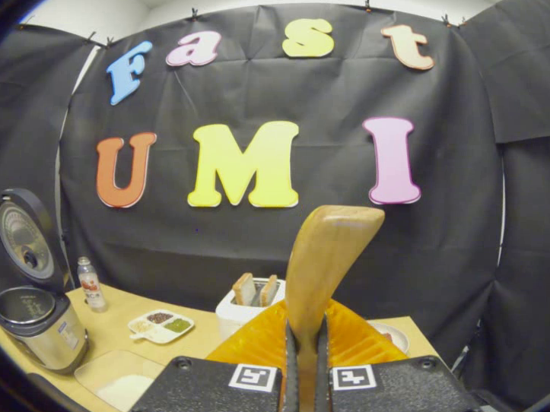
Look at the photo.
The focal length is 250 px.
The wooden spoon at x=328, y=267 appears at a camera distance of 9.3 cm.
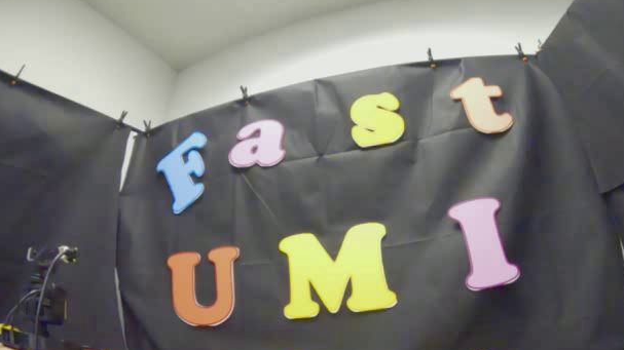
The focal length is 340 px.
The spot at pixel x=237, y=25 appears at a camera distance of 237.9 cm.
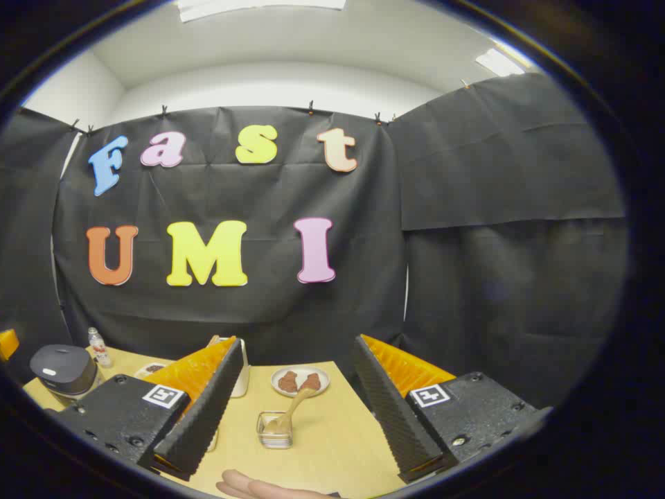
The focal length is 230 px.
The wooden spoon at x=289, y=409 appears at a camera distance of 38.1 cm.
